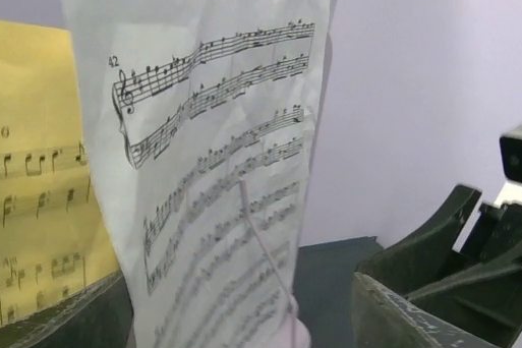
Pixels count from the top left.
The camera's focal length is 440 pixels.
How far sideways must you move the gripper to be aligned with the page near x=221, y=187? Use a full sentence.
The sideways correction needed to align the end effector with the page near x=221, y=187 is 1.6cm left.

From the camera, how far is the page near x=221, y=187? Tell me briefly.
From the lens, the page near x=221, y=187 is about 24.1cm away.

